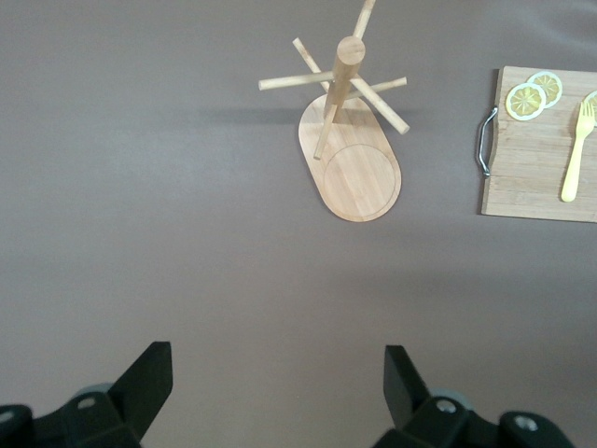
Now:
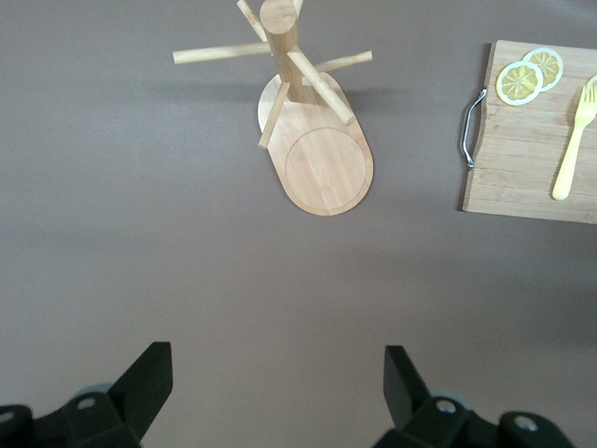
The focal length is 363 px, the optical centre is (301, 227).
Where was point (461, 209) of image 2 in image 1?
[480, 213]
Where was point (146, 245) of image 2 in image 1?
[197, 253]
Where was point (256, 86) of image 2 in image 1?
[296, 110]
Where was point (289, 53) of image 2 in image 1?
[352, 80]
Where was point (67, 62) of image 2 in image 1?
[131, 93]
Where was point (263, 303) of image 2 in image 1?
[304, 304]
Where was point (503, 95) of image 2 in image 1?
[512, 112]
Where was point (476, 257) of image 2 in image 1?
[495, 256]
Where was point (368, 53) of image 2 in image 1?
[403, 79]
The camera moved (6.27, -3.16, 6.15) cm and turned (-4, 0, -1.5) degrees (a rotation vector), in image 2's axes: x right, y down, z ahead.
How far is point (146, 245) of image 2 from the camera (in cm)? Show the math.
Same point in image 1: (197, 253)
Lens distortion: small
With the camera's turn undone = (197, 253) rotated by (4, 0, 1.5) degrees = (197, 225)
Disparity in x = 197 − 146 = 51 px
Pixels from centre = 197 − 301 = -104 px
Depth = (focal length × move right − pixels from centre × move ahead) ÷ disparity = (363 × 6.27 − (-104) × 6.15) ÷ 51 = (2276.01 − (-639.6)) ÷ 51 = 2915.61 ÷ 51 = 57.2 cm
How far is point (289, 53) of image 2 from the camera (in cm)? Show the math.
Same point in image 1: (352, 80)
Lens distortion: small
With the camera's turn undone = (352, 80) rotated by (4, 0, 1.5) degrees = (358, 51)
Disparity in x = 358 − 289 = 69 px
Pixels from centre = 358 − 301 = 57 px
Depth = (focal length × move right − pixels from centre × move ahead) ÷ disparity = (363 × 6.27 − 57 × 6.15) ÷ 69 = (2276.01 − 350.55) ÷ 69 = 1925.46 ÷ 69 = 27.9 cm
